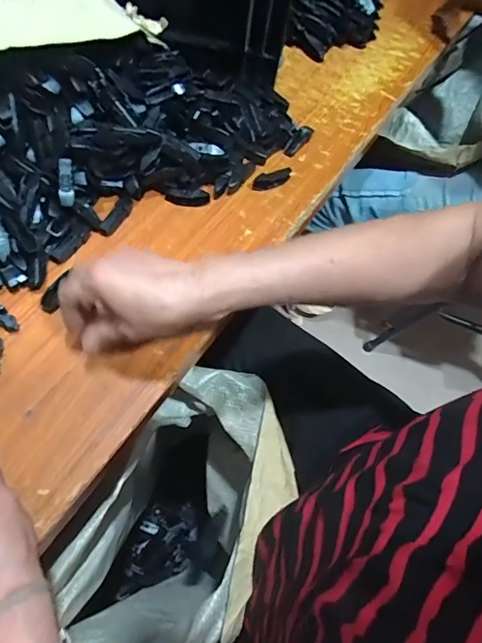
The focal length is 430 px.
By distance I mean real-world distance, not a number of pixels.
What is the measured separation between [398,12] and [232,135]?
0.423 meters

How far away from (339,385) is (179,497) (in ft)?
1.456

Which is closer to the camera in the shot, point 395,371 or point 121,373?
point 121,373

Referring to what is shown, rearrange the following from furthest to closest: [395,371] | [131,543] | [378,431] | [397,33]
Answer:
[395,371] → [131,543] → [397,33] → [378,431]

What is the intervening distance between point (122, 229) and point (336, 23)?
46.9cm

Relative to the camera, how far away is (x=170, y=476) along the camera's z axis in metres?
0.817

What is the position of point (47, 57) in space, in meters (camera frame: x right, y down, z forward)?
(-0.196, -0.264, 0.428)

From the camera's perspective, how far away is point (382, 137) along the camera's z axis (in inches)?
29.24

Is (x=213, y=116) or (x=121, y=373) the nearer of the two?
(x=121, y=373)

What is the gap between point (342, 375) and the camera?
561 millimetres

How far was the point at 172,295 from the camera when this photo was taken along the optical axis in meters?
0.331

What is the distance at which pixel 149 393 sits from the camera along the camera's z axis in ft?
1.313

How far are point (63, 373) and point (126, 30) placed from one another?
1.251 feet

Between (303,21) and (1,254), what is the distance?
0.543m

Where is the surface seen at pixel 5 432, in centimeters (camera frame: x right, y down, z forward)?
(-20.9, 10.0, 36.5)

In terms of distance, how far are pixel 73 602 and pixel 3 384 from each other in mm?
237

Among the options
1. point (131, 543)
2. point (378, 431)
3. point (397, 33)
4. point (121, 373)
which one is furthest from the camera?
point (131, 543)

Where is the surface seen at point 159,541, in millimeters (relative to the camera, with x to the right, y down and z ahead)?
(-155, 415, 786)

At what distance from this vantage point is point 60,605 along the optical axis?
0.408 m

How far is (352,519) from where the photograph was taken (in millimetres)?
299

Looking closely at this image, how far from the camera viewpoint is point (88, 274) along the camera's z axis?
1.115ft

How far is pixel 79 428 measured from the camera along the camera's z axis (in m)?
0.378

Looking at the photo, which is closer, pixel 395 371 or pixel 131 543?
pixel 131 543
